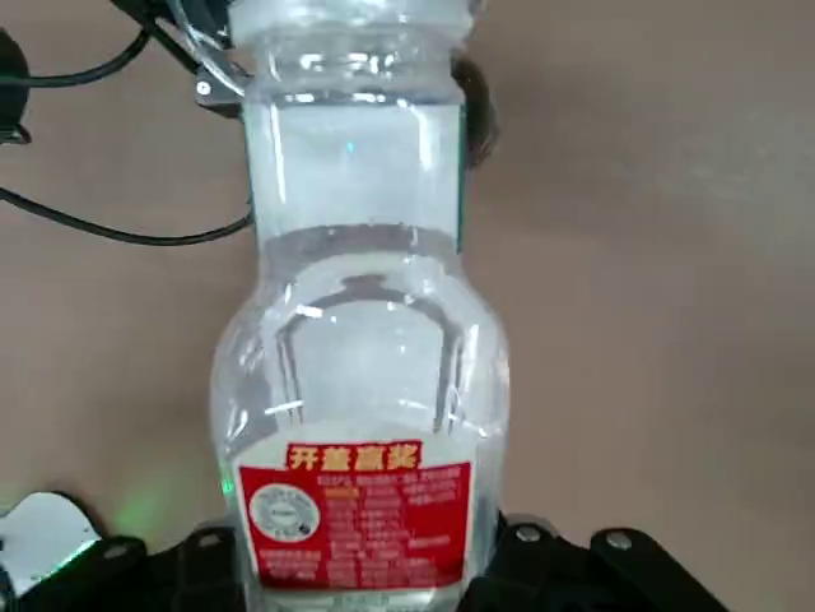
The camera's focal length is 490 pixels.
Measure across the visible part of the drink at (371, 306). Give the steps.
Real size ≈ 6.2 cm
Edges: (242, 306), (489, 306)
Size in the image = 489 − 242 = 247 px
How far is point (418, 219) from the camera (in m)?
0.124
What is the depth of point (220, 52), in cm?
20.7
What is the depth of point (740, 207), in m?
0.470
